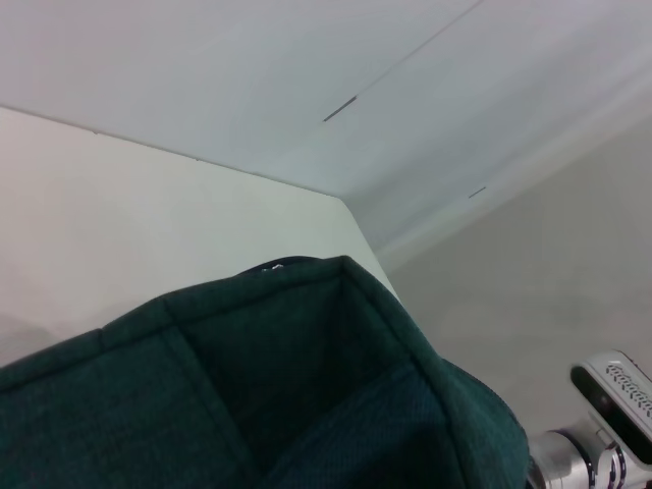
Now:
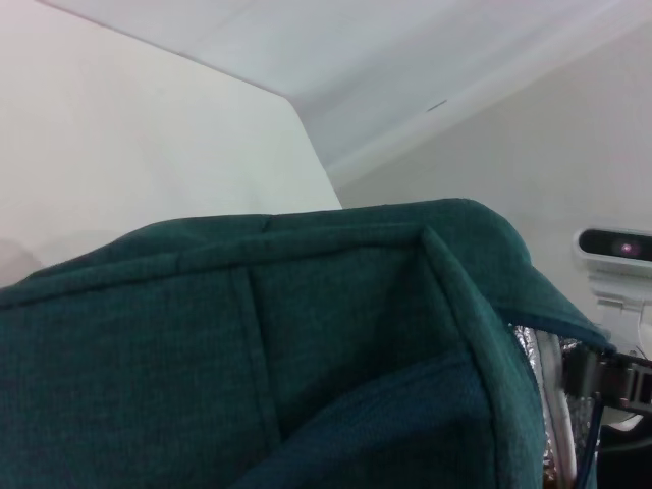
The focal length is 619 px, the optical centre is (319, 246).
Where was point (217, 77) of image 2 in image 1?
[281, 187]
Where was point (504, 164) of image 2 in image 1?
[546, 239]
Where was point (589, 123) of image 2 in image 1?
[623, 197]
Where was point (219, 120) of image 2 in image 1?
[285, 222]
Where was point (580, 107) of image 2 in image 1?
[613, 182]
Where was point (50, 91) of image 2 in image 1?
[166, 214]
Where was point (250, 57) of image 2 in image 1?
[307, 169]
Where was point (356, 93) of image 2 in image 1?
[398, 187]
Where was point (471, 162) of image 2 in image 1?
[513, 239]
